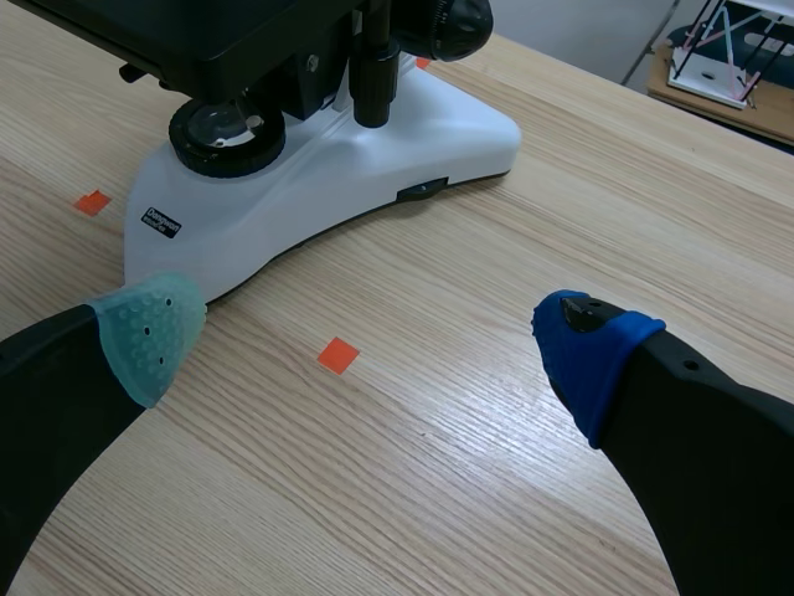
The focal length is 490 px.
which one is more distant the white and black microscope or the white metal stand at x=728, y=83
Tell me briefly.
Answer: The white metal stand.
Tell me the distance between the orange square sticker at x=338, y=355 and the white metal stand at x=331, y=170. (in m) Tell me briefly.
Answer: ~0.11 meters
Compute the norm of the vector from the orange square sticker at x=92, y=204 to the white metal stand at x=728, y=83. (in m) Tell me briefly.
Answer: I'd say 1.16 meters.
